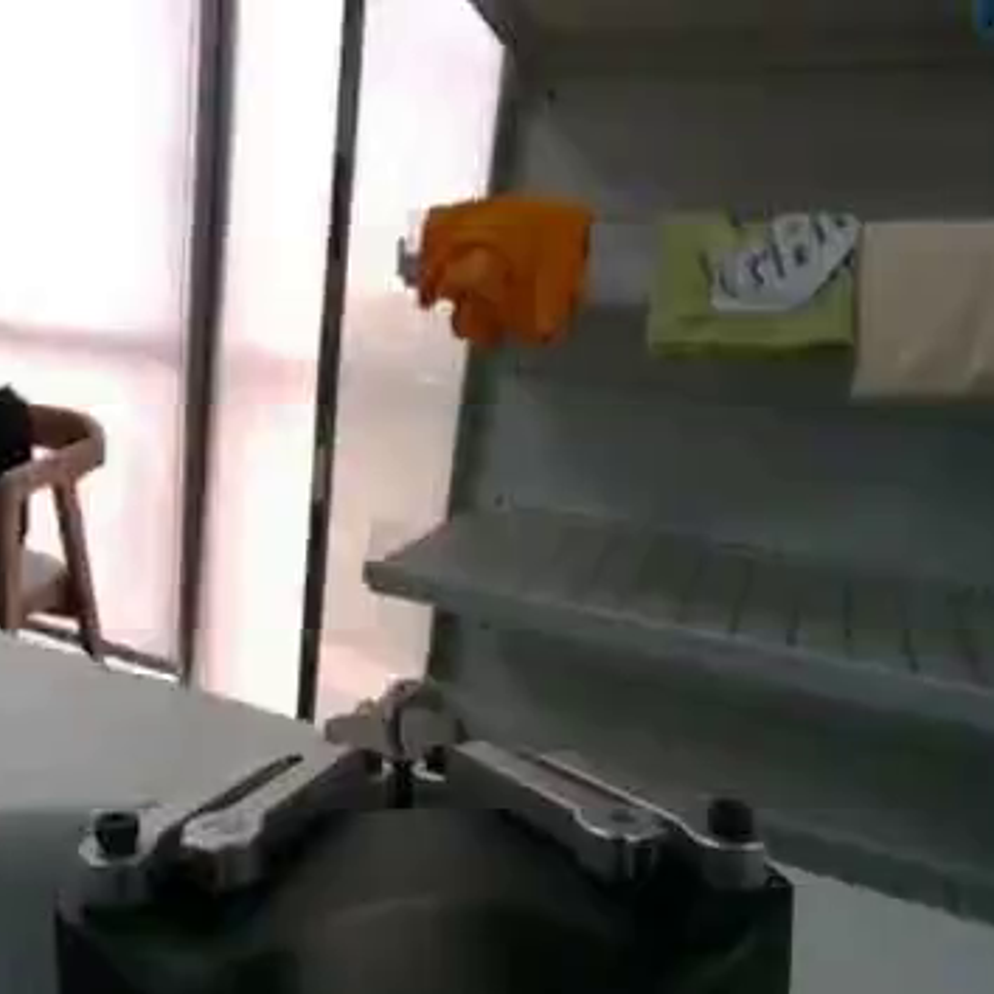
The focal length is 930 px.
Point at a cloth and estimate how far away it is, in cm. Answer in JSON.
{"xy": [981, 293], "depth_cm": 81.8}
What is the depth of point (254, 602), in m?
1.969
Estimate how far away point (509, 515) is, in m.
1.378
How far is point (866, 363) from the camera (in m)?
0.851
